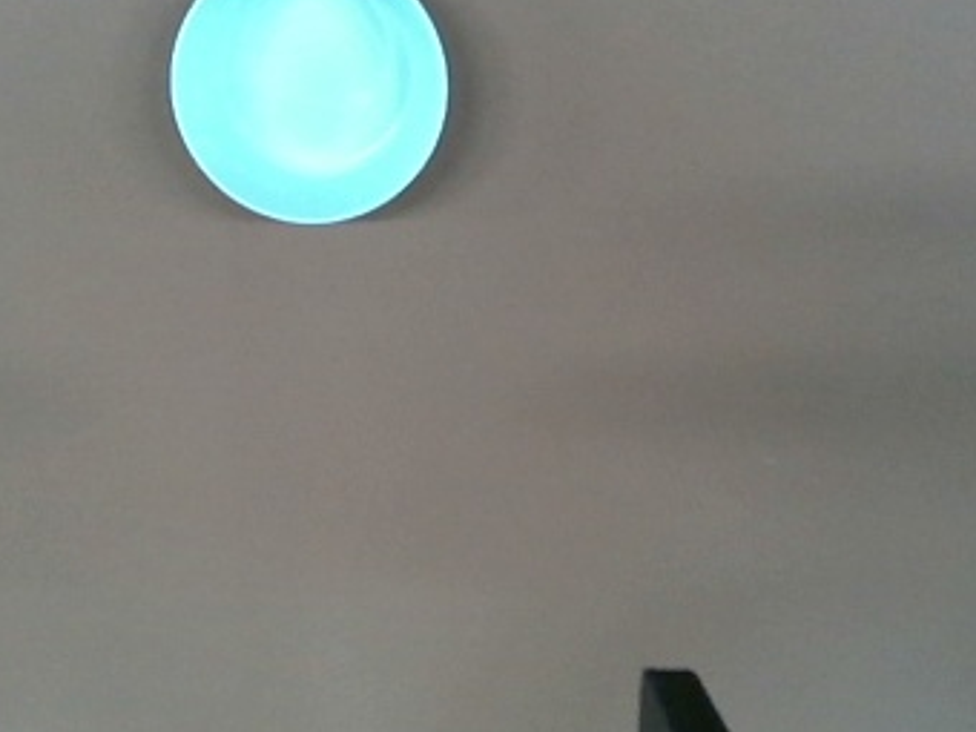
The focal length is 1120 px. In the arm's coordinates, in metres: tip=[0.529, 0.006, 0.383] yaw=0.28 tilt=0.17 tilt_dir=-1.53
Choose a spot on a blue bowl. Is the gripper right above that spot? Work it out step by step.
Blue bowl: pixel (311, 70)
Where the gripper would land: (398, 191)
Gap right in the image ≈ -0.039 m
Gap up in the image ≈ 0.059 m
Image right, in the arm's axes = (cos(yaw), sin(yaw)) = (cos(0.28), sin(0.28)) = (0.961, 0.276)
Image up, in the arm's axes = (-sin(yaw), cos(yaw)) = (-0.276, 0.961)
Move = gap right × image right + gap up × image up = -0.039 × (0.961, 0.276) + 0.059 × (-0.276, 0.961) = (-0.054, 0.046) m
Goal = tip + move = (0.529, 0.006) + (-0.054, 0.046) = (0.475, 0.052) m
Distance to move = √((-0.054)² + 0.046²) = 0.071 m
Lined up (within 0.02 m)? 0.071 ≥ 0.02, so no
